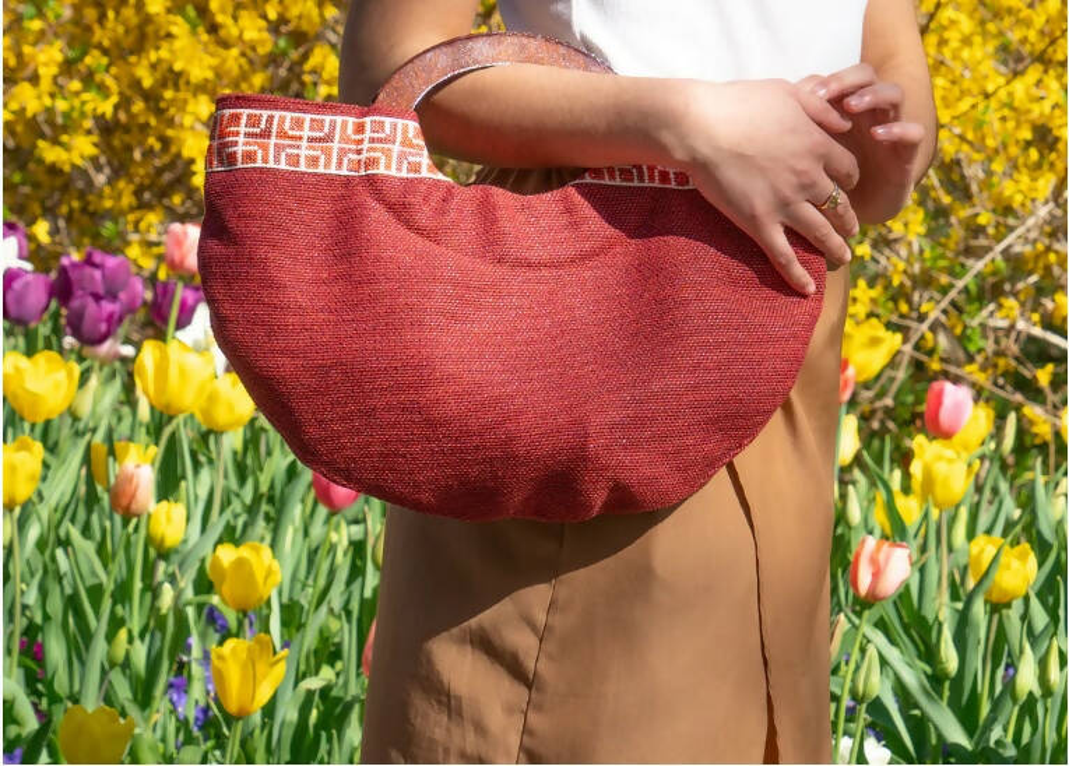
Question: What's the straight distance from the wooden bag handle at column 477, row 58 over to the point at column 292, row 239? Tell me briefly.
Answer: About 18 cm apart.

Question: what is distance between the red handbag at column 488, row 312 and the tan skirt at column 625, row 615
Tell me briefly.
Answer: Estimated: 22 cm.

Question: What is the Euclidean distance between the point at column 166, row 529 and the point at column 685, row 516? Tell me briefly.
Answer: ~87 cm

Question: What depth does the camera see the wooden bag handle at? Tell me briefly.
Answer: It's roughly 150 cm from the lens.

